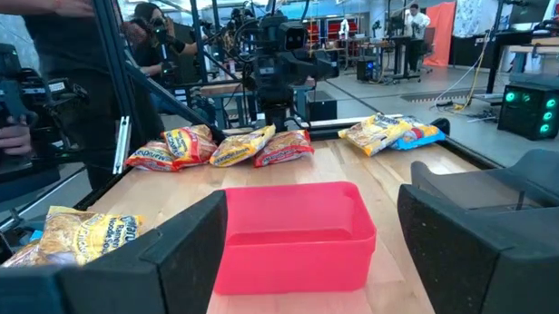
How much distance lies between pixel (523,177) and pixel (126,161), point to point in centimetres? Answer in JSON.
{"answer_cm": 72.4}

Using depth, how far is pixel (545,145) from pixel (443,165) in centimetres? Answer in JSON.
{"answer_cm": 308.3}

Which of these is closer to the viewer: pixel (545,145) or pixel (189,199)? Answer in JSON.
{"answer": "pixel (189,199)"}

How far from the camera would you say pixel (145,167) is in centimetres? Answer in JSON.
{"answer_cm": 65.6}

how far away is pixel (356,60) from the camera in this shot
(in centimetres) Answer in JSON.
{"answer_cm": 479.4}

